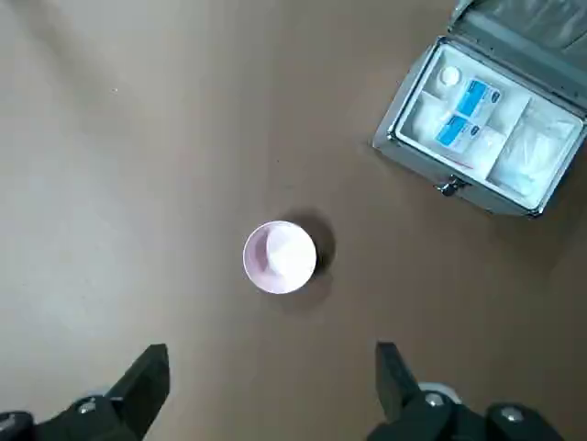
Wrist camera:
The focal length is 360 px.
Query: I'd like the distance from the camera to the grey case located at 483,141. Round it.
Result: Approx. 50 cm
Query: Please verify whether the lens is less than 32 cm from the pink bowl located at 280,256. (yes/no)
Result: No
Query: Does the point at 358,71 appear closer to the camera than the point at 516,104 in this picture? (yes/no)
Result: No
Query: How far does the camera sit from the point at 401,308? Round it.
Result: Approx. 62 cm
Query: what is distance of the point at 449,25 to the camera
Round it.
Result: Approx. 46 cm
Query: Quick sanity check: the point at 126,33 more than 80 cm out from the camera? (yes/no)
Result: No
Query: How far is the pink bowl located at 280,256 to the grey case located at 483,141? Round it.
Result: Approx. 36 cm
